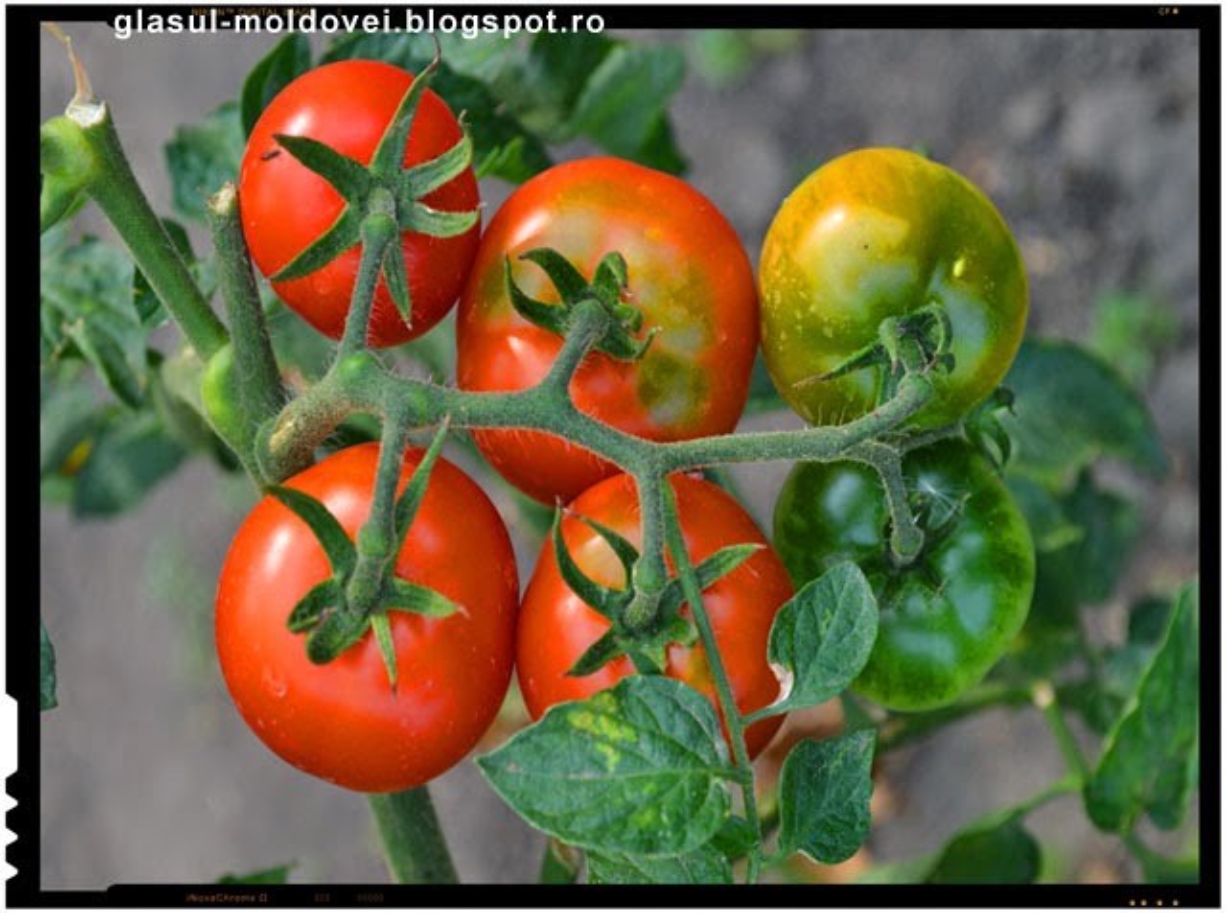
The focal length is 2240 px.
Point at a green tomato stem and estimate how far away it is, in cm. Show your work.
Pixel: (714, 666)
Edge pixels: (664, 486), (756, 877)
Size in the image = √((756 - 664)² + (877 - 486)²) = 402 px
Actual size ≈ 7.2 cm
Distance from the camera = focal length · actual size / size in the image = 2240 · 7.2 / 402 = 40.1 cm
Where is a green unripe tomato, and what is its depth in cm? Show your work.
Pixel: (882, 275)
Edge pixels: (762, 321), (1017, 244)
Size in the image = √((1017 - 762)² + (321 - 244)²) = 266 px
Actual size ≈ 5.3 cm
Distance from the camera = focal length · actual size / size in the image = 2240 · 5.3 / 266 = 44.6 cm
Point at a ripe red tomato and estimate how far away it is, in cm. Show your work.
Pixel: (357, 681)
Edge pixels: (330, 781), (418, 451)
Size in the image = √((418 - 330)² + (781 - 451)²) = 342 px
Actual size ≈ 6.4 cm
Distance from the camera = focal length · actual size / size in the image = 2240 · 6.4 / 342 = 41.9 cm
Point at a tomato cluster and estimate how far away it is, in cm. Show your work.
Pixel: (648, 396)
Edge pixels: (234, 539), (1017, 344)
Size in the image = √((1017 - 234)² + (539 - 344)²) = 807 px
Actual size ≈ 15.9 cm
Distance from the camera = focal length · actual size / size in the image = 2240 · 15.9 / 807 = 44.1 cm
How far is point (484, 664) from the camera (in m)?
0.427
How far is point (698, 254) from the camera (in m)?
0.446
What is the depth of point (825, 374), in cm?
43.6
